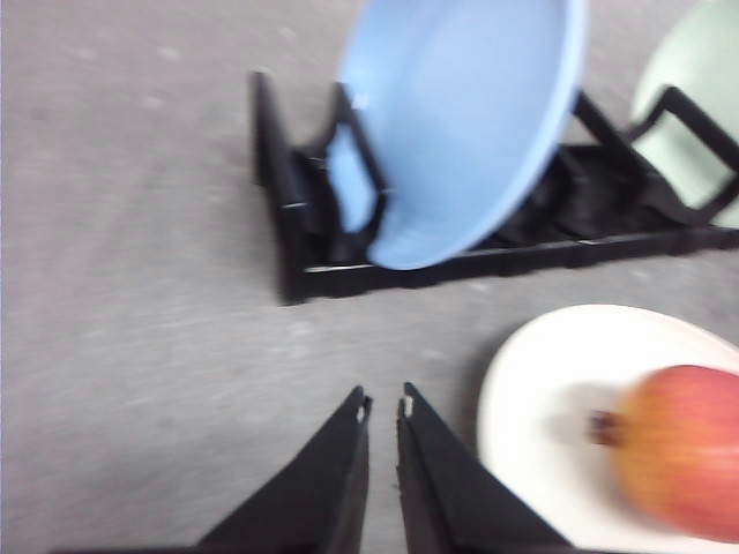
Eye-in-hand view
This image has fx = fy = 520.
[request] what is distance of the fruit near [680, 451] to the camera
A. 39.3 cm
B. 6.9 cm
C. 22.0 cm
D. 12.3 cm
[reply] C
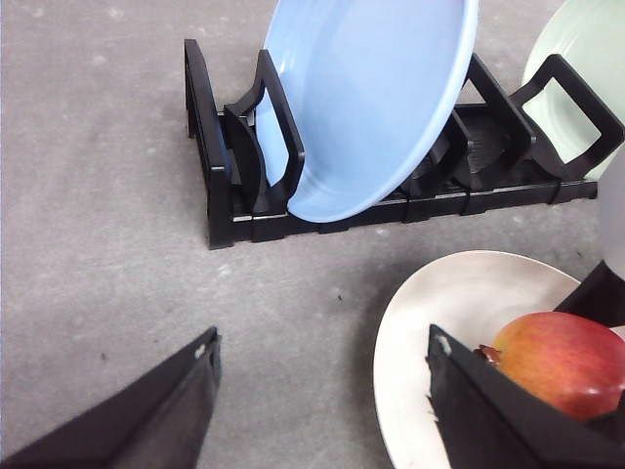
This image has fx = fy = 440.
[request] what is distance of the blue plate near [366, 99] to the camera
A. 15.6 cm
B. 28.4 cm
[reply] B
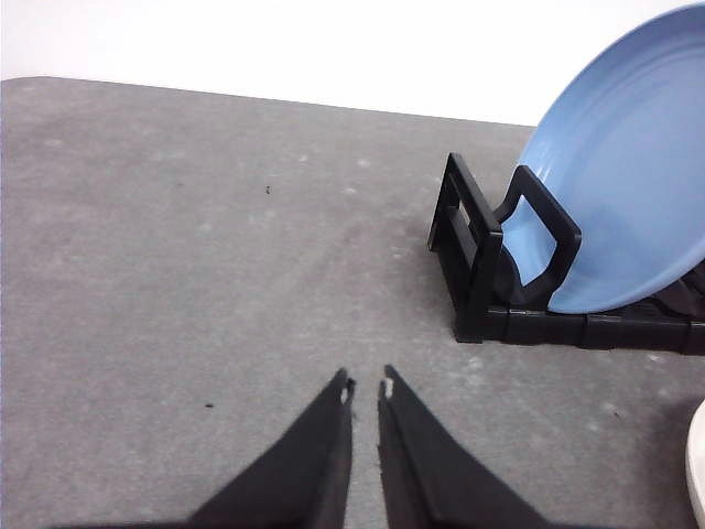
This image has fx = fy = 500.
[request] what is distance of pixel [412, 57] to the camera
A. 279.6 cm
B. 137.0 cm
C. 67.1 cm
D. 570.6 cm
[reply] C
